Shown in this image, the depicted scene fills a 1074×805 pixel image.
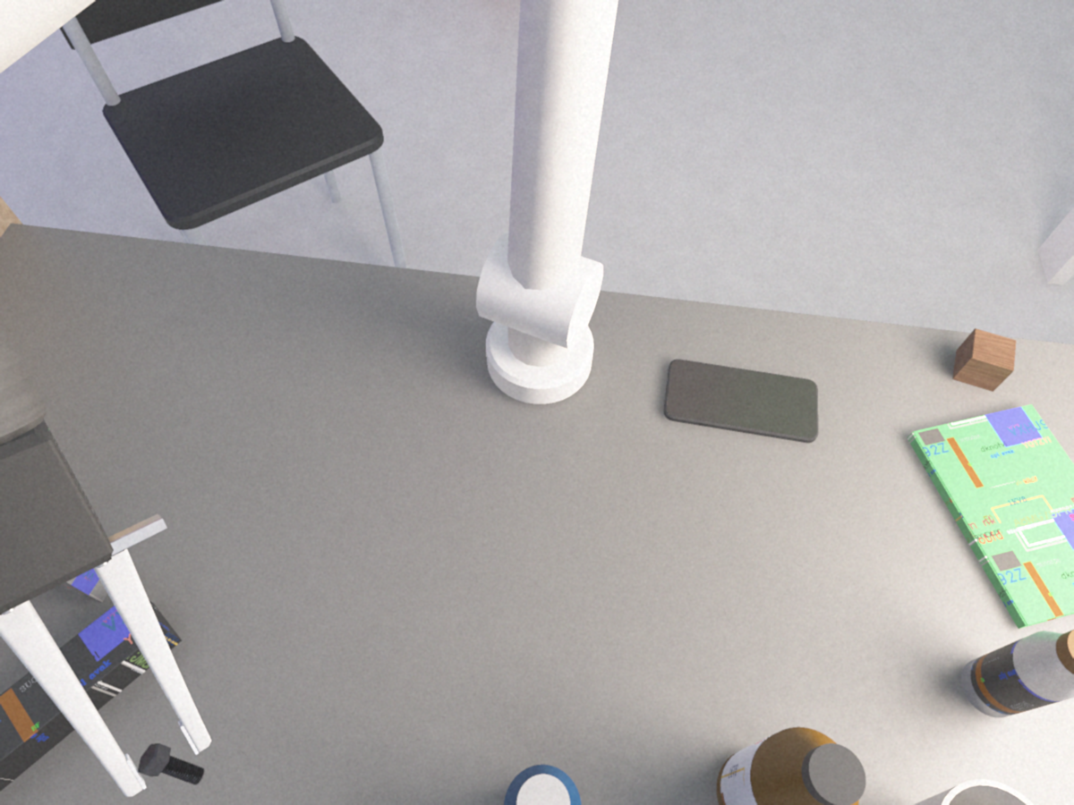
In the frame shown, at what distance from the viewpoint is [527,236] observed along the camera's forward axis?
0.56 m

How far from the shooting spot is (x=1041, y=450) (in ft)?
2.19

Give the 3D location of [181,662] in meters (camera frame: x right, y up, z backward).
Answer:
(-0.280, -0.204, -0.578)

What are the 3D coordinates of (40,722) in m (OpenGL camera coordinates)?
(-0.351, -0.227, -0.520)

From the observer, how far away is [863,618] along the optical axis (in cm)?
59.9

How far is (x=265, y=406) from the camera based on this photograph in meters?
0.70

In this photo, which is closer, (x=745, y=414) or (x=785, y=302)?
(x=745, y=414)

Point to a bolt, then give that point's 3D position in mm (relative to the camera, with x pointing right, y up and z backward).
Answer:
(168, 765), at (-171, -169, -341)

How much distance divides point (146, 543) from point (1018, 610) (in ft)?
2.38

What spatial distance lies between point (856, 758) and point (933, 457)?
1.162ft

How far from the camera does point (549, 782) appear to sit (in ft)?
1.37

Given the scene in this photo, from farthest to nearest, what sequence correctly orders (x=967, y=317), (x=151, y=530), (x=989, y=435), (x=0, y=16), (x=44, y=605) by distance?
(x=967, y=317) > (x=989, y=435) > (x=44, y=605) > (x=151, y=530) > (x=0, y=16)

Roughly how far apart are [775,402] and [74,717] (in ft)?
1.93

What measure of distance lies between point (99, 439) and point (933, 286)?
1836mm

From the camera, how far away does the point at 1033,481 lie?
65.1 centimetres

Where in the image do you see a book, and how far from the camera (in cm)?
(1010, 505), 63.9 cm

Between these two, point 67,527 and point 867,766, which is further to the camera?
point 867,766

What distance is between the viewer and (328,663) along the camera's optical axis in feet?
1.90

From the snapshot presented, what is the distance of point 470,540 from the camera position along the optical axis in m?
0.63
